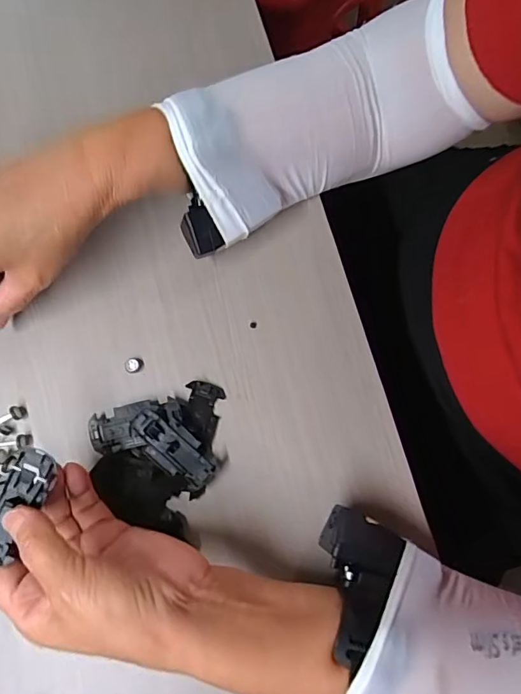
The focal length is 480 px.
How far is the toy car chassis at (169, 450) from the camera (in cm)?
33.2
